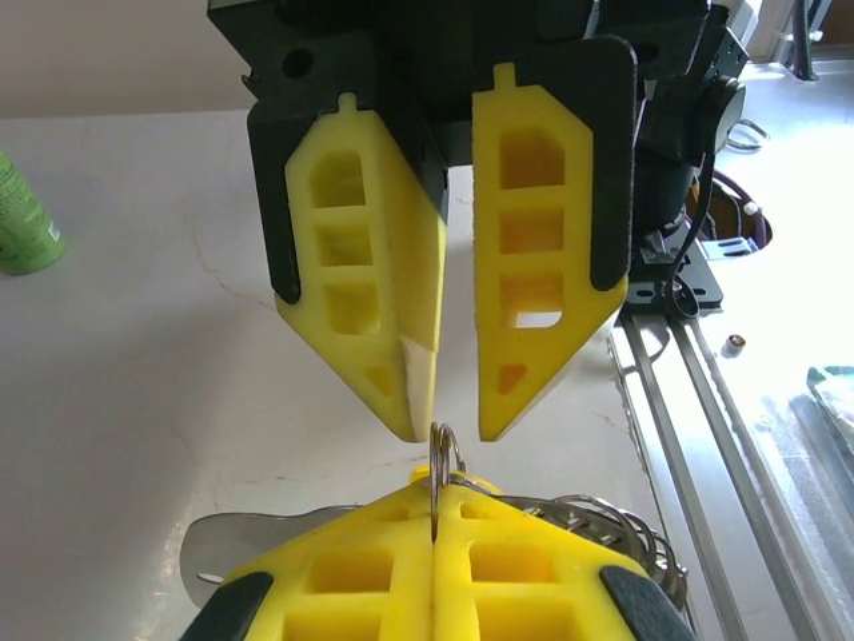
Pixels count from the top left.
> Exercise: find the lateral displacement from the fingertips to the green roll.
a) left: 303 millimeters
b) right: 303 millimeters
a) left: 303 millimeters
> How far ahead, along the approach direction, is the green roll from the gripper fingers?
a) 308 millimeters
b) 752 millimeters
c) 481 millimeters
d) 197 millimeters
a) 308 millimeters
